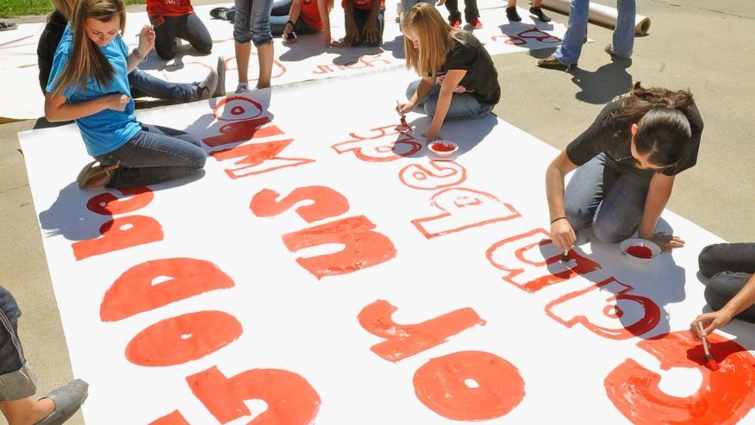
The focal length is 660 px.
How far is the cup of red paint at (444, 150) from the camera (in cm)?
384.8
